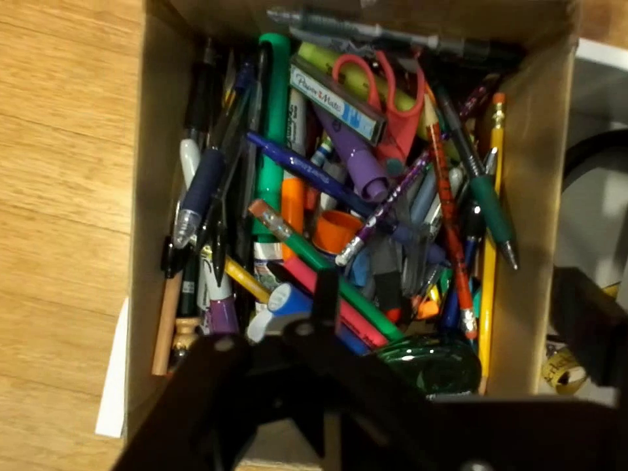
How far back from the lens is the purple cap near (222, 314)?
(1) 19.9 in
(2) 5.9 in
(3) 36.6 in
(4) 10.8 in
4
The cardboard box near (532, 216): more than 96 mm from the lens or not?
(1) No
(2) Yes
2
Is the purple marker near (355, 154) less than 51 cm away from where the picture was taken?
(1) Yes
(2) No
1
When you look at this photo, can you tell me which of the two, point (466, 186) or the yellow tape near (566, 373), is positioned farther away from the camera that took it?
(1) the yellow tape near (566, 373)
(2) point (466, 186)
1
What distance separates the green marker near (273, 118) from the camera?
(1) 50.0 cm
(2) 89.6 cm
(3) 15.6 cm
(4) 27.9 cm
4
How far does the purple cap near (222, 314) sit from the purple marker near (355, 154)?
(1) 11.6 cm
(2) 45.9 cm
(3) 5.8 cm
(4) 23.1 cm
1
